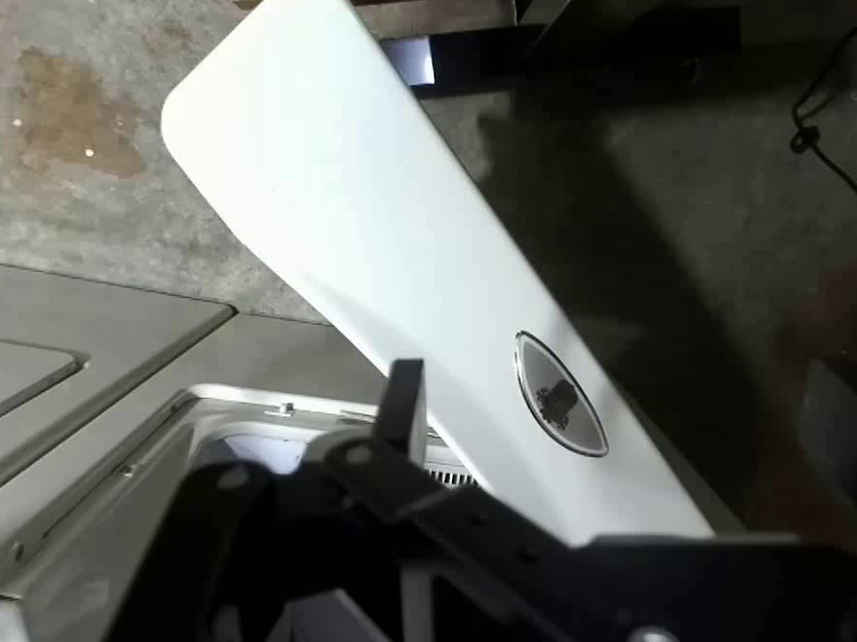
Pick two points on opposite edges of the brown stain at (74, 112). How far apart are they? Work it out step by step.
Real span: about 18.8 cm
Opposite edges: (22, 107), (137, 118)
Apparent span = sqrt((137 - 22)^2 + (118 - 107)^2) = 116 px
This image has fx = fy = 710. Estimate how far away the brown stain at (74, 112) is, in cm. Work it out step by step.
Distance from the camera = focal length * real span / apparent span = 710 * 18.8 / 116 = 115.1 cm
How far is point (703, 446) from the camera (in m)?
1.373
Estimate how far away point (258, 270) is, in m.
1.252
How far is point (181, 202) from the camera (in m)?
1.222
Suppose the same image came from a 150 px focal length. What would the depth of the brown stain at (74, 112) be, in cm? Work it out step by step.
Distance from the camera = focal length * real span / apparent span = 150 * 18.8 / 116 = 24.3 cm
